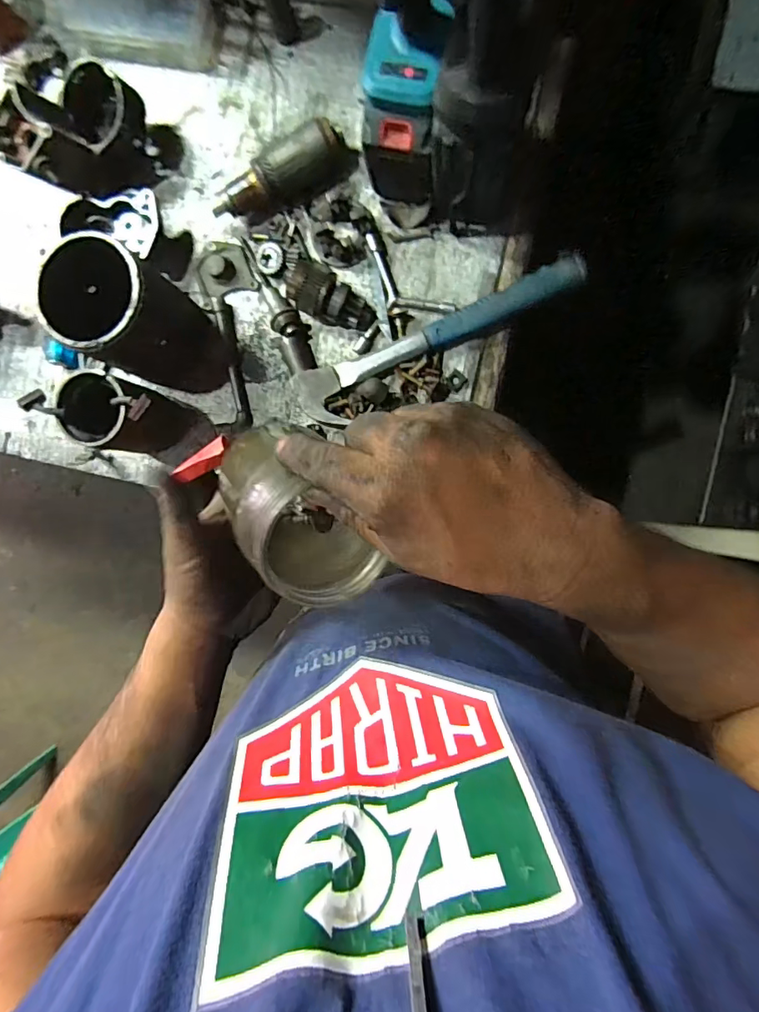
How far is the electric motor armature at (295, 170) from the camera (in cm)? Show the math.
Endpoints: (217, 216), (341, 133)
Physical size ≈ 16.6 cm
Apparent size = √((341 − 217)² + (216 − 133)²) = 149 px
Focal length ≈ 490 px
Depth = focal length × physical size ÷ apparent size = 490 × 16.6 ÷ 149 = 54.6 cm
